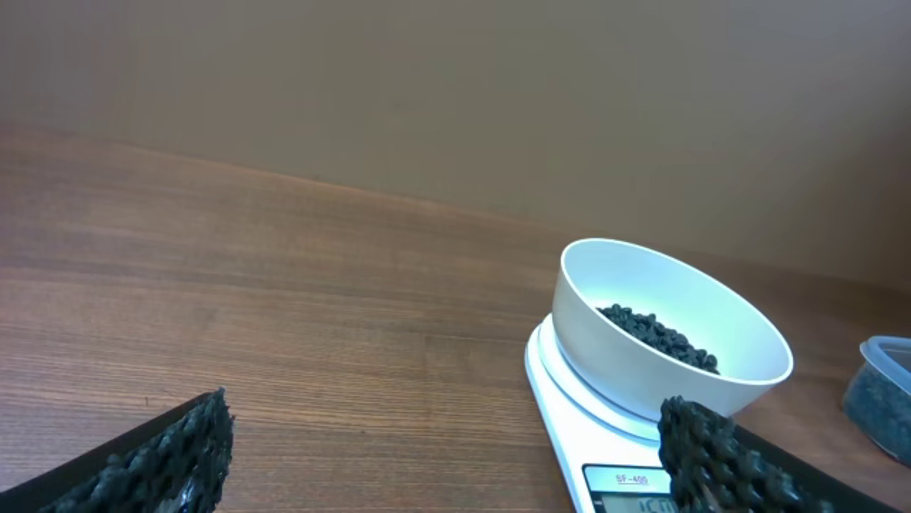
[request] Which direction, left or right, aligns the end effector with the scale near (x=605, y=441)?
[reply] right
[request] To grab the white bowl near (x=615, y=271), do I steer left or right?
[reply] right
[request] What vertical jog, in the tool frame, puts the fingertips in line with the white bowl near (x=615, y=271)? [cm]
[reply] 11.7 centimetres down
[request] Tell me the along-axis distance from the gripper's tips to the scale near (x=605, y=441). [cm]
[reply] approximately 15.2 centimetres
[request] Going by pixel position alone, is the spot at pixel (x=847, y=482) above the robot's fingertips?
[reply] no
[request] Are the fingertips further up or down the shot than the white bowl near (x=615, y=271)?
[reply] down
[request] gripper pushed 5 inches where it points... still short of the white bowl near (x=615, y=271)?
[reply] yes
